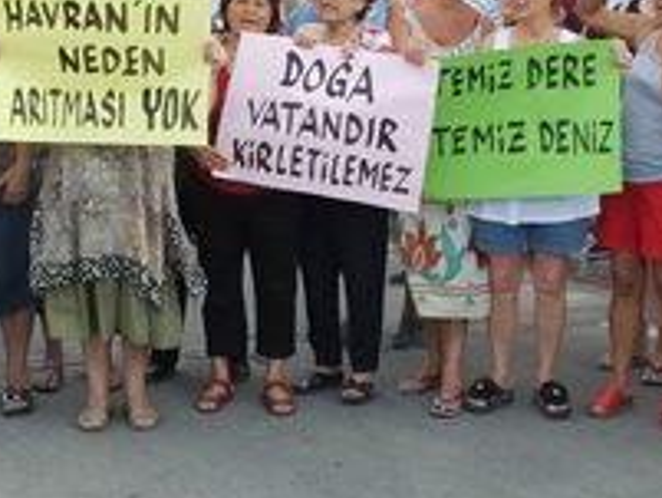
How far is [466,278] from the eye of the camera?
6327 mm

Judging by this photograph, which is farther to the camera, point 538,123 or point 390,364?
point 390,364

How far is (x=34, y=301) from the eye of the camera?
21.0ft

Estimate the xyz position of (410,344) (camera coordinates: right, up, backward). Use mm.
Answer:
(384, -466, -7765)

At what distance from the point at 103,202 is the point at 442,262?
4.54 feet

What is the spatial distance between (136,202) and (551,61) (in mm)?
1697

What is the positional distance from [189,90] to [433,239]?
1.19 m

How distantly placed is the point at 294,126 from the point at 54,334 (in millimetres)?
1240

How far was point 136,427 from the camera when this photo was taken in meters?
6.14

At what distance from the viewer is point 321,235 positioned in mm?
6513

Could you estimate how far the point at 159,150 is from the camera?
6125 mm

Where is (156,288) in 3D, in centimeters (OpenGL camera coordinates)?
(-67, -15, -600)

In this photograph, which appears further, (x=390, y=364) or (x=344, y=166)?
(x=390, y=364)

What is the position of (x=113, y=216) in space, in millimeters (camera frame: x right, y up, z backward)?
(-829, 126, -5980)

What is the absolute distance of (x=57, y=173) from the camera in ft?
19.8

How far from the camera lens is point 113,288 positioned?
19.8 ft

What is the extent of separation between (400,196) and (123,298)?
1147 millimetres

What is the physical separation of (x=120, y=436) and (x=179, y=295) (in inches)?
25.1

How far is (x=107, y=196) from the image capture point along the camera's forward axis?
19.6 feet

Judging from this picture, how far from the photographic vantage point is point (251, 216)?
254 inches
